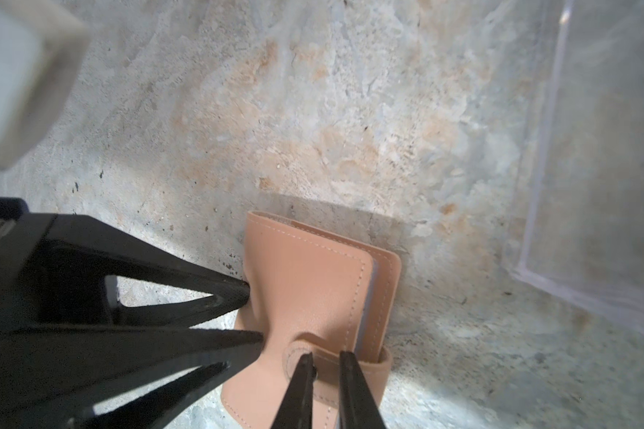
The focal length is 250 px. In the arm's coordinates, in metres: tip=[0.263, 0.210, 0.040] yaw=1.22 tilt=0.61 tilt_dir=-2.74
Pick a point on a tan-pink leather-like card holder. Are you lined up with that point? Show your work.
Tan-pink leather-like card holder: at (322, 279)
Where the gripper would land if lowered vertically: (337, 353)
Offset right in the picture ≈ -0.009 m
Offset up in the picture ≈ 0.027 m
Picture right, in the arm's axes = (cos(yaw), sin(yaw)) = (cos(1.22), sin(1.22)) = (0.344, 0.939)
Picture up, in the arm's axes = (-sin(yaw), cos(yaw)) = (-0.939, 0.344)
Move = offset right × picture right + offset up × picture up = -0.009 × (0.344, 0.939) + 0.027 × (-0.939, 0.344) = (-0.028, 0.001) m
New position = tip + move = (0.263, 0.210) + (-0.028, 0.001) = (0.235, 0.211) m
Distance to move = √((-0.028)² + 0.001²) = 0.028 m
Lined up (within 0.02 m)? 0.028 ≥ 0.02, so no
